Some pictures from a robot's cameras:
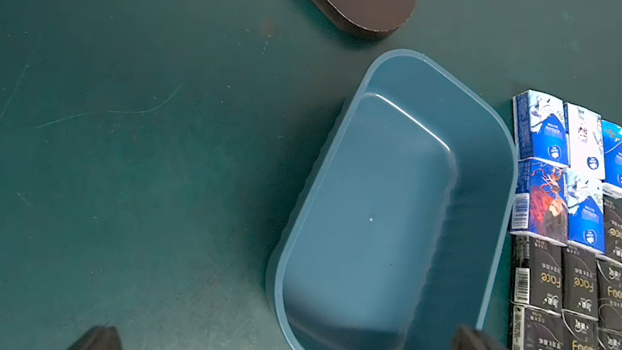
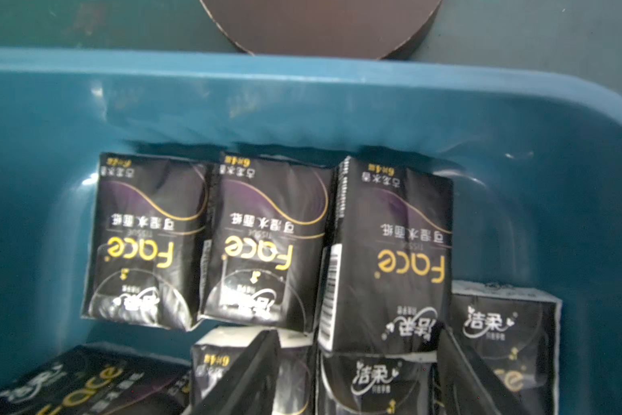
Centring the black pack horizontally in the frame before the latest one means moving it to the left.
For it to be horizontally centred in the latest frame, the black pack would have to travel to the right.
